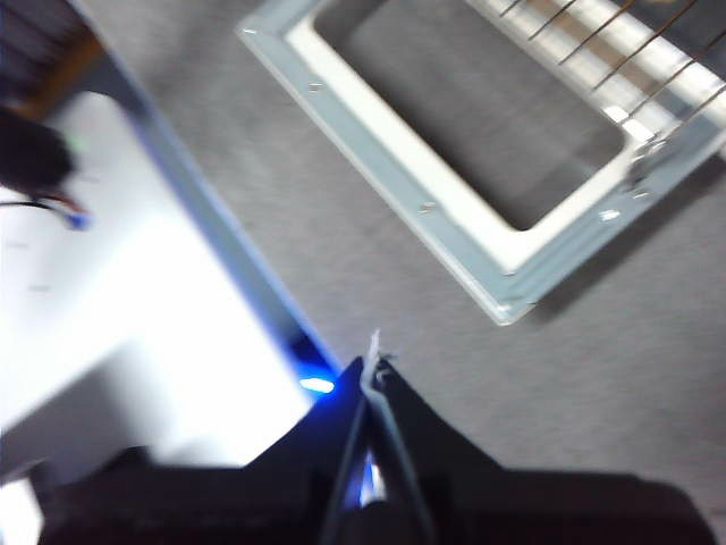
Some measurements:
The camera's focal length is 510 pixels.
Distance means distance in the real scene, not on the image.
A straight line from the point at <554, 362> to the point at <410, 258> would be 11.5 cm long.
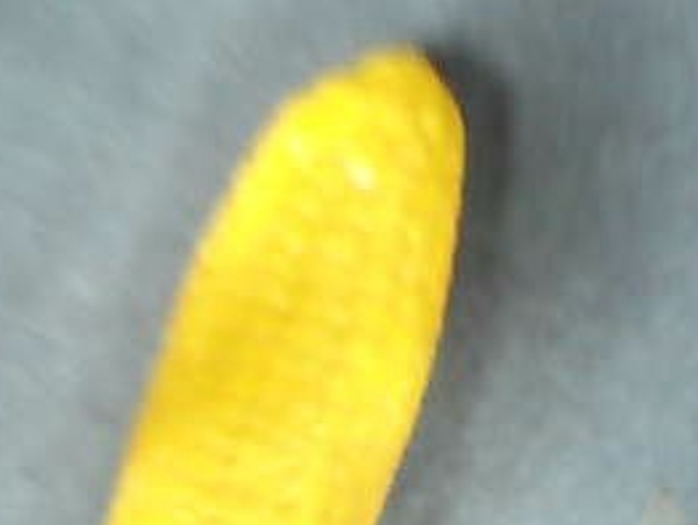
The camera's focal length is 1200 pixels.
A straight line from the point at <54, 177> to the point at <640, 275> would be 9.8 cm long.
